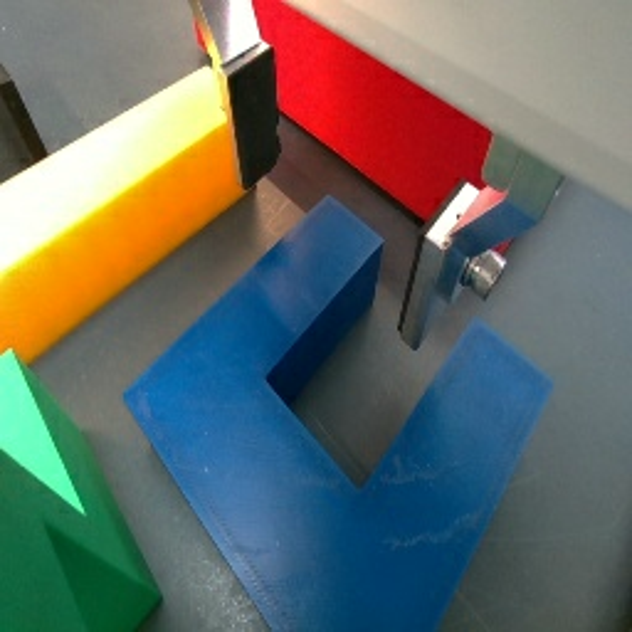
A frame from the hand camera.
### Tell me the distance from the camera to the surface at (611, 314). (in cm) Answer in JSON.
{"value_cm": 17.4}

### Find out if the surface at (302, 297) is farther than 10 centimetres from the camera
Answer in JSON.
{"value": true}

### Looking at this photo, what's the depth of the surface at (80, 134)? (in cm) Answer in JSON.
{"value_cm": 23.3}

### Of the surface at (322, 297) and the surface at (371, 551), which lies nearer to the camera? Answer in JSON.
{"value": "surface at (371, 551)"}

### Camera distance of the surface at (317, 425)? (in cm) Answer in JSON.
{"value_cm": 15.0}

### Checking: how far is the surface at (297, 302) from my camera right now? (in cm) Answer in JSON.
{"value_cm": 13.9}

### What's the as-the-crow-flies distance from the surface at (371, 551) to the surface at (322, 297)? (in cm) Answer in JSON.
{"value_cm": 6.5}

